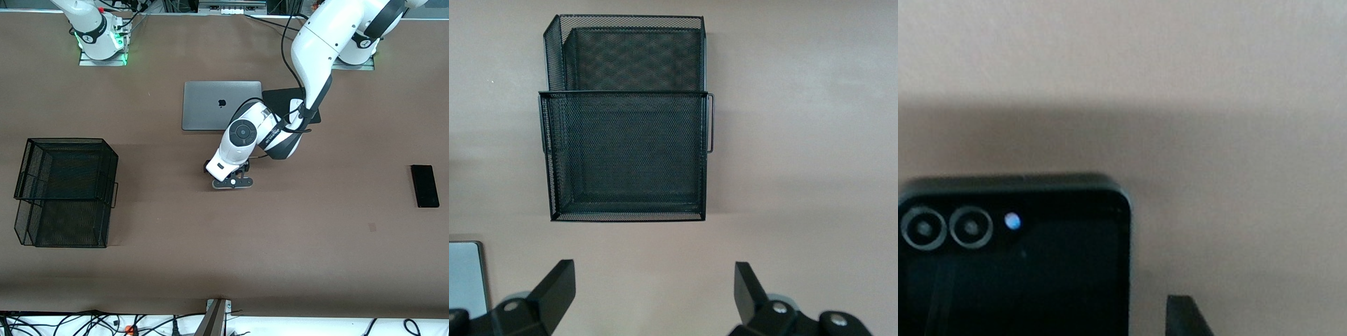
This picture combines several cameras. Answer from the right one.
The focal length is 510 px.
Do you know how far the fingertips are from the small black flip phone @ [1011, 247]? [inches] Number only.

1.1

